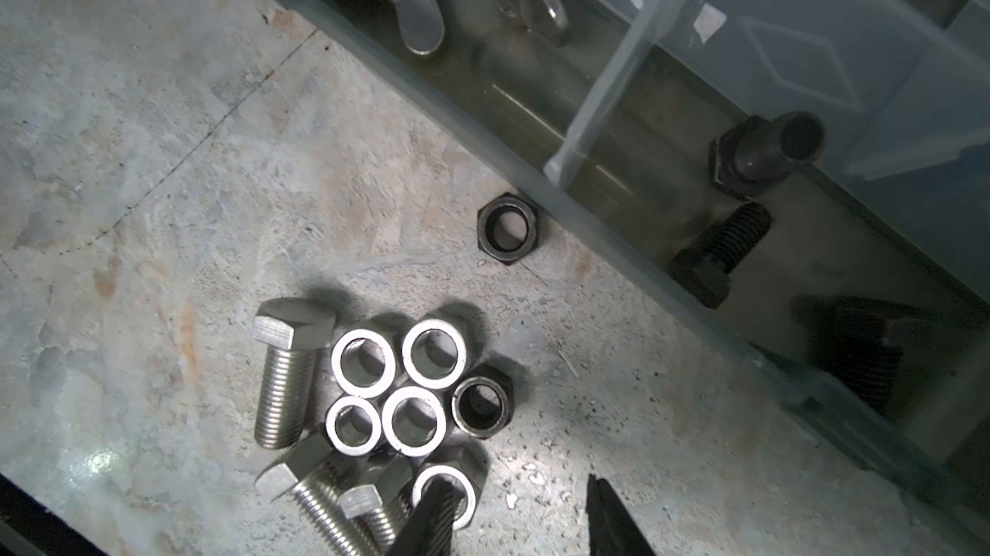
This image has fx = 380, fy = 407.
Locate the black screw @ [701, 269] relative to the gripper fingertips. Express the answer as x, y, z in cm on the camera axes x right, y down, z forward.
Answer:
[5.6, -5.4, 1.8]
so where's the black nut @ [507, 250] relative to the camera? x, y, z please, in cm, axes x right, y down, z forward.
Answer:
[-0.3, -1.0, 12.9]
